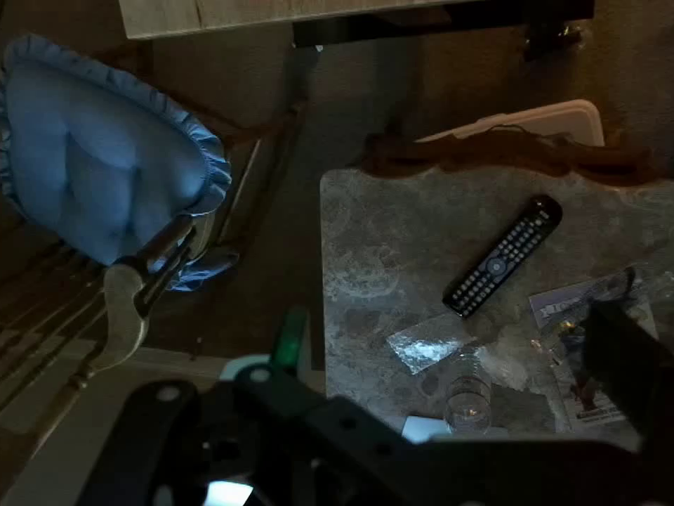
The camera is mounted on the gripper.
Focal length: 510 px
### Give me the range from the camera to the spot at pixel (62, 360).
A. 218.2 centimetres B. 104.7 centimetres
B. 104.7 centimetres

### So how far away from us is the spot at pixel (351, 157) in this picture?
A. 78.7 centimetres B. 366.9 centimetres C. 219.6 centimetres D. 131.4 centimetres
D. 131.4 centimetres

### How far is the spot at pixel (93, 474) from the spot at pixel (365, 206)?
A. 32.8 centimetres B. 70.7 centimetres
B. 70.7 centimetres

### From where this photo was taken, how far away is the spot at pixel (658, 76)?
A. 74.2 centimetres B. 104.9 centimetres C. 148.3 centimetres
B. 104.9 centimetres

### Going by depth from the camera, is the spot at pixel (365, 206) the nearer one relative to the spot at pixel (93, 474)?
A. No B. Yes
A. No

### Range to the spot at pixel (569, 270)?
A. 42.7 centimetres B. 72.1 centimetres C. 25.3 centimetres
B. 72.1 centimetres

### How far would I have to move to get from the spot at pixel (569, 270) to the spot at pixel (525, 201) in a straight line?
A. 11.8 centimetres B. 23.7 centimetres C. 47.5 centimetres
A. 11.8 centimetres

